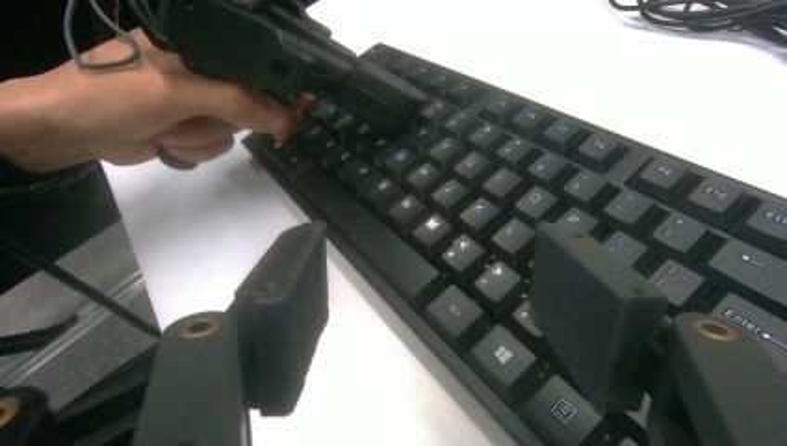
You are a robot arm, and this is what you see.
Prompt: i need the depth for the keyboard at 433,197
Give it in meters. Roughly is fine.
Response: 0.19

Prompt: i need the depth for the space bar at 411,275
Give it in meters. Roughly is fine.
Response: 0.17

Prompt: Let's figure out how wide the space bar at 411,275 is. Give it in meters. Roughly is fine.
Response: 0.02

